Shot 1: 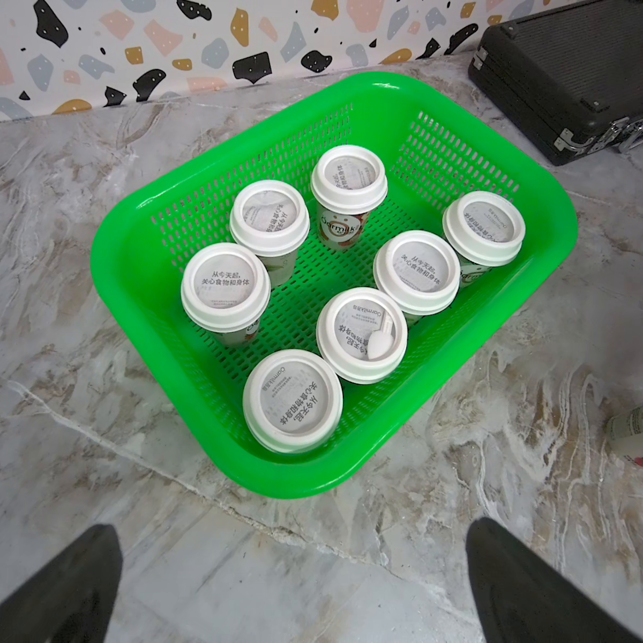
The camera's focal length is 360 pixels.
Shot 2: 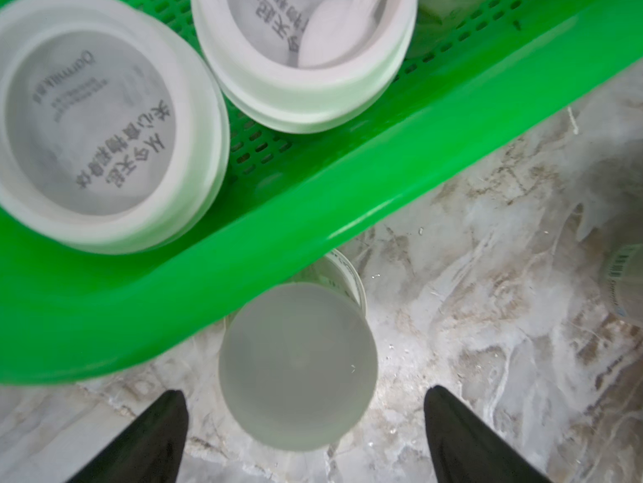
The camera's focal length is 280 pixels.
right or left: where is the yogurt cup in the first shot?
left
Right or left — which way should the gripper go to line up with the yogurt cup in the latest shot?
left
